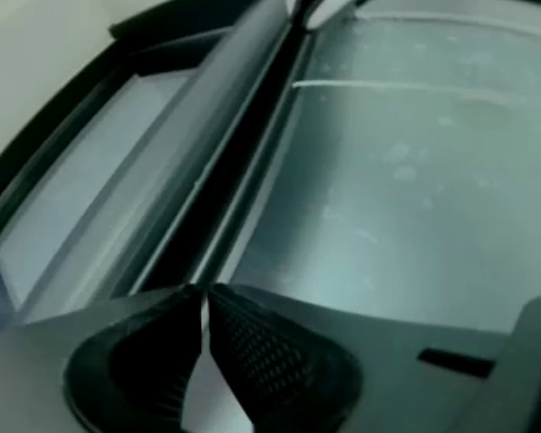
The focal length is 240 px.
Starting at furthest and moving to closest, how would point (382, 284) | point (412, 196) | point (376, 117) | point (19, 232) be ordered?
point (19, 232)
point (376, 117)
point (412, 196)
point (382, 284)

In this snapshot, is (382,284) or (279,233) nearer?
(382,284)

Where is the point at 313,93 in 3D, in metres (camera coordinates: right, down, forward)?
(0.062, -0.155, 0.288)

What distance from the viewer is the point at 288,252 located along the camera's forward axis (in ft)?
0.670

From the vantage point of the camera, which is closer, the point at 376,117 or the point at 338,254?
the point at 338,254

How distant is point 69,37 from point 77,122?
30.5 centimetres

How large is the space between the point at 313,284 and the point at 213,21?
0.660 metres

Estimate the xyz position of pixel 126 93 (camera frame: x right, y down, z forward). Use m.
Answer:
(-0.457, -0.400, 0.608)

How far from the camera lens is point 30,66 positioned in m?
0.367

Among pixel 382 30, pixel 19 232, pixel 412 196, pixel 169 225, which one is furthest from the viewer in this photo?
pixel 19 232

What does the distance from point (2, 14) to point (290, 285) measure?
92.3 centimetres

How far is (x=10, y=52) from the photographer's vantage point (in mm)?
295

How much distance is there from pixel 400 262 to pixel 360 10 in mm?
455

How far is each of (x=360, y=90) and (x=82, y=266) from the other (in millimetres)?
334

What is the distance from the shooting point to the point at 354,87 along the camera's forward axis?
28.0cm

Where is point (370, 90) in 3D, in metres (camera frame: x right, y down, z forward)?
(0.131, -0.148, 0.272)

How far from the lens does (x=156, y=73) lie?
656 mm

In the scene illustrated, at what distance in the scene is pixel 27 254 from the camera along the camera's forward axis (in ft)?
1.200

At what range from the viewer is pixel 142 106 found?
54.3cm

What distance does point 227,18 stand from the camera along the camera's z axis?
0.473 meters

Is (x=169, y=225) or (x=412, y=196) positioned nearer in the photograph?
(x=169, y=225)

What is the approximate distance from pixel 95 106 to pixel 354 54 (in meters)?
0.752

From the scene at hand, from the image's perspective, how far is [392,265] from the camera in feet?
0.605
